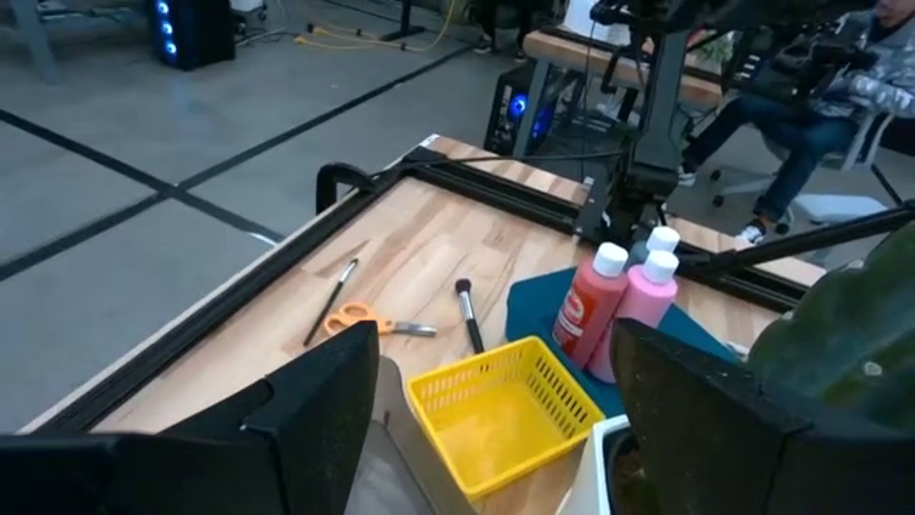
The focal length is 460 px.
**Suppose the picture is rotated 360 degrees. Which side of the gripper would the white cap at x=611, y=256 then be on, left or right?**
Right

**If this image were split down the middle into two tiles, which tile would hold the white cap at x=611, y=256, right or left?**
Right

